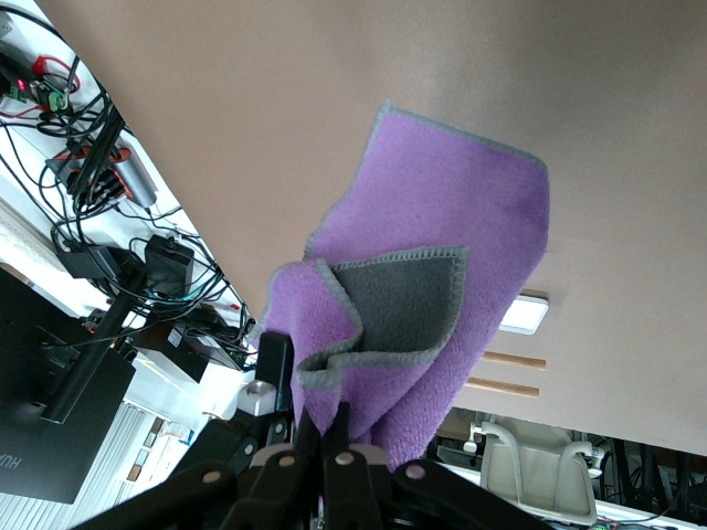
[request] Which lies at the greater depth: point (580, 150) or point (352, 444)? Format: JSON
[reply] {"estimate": "point (580, 150)"}
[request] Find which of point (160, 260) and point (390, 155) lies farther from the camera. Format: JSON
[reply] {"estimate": "point (160, 260)"}
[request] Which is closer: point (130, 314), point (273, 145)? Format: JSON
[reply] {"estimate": "point (273, 145)"}
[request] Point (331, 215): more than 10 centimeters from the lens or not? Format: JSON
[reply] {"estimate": true}
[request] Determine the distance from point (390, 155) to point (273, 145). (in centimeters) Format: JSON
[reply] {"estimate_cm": 31.6}
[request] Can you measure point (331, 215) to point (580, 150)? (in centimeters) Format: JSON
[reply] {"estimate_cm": 30.5}
